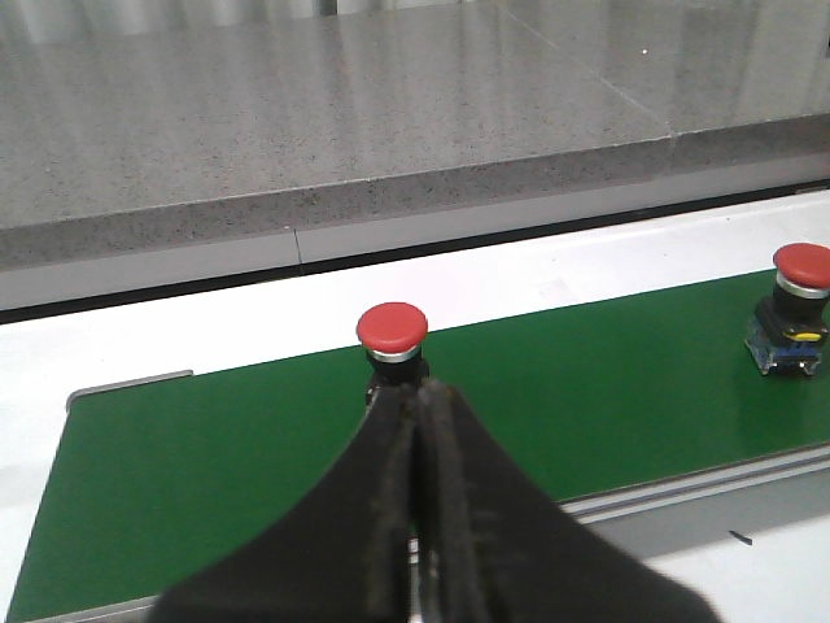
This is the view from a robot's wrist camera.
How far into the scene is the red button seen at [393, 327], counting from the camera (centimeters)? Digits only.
32.0
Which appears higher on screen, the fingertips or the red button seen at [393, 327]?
the red button seen at [393, 327]
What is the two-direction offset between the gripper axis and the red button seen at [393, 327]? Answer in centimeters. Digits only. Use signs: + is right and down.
(-0.8, 6.0)
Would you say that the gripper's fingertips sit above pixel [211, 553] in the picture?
yes
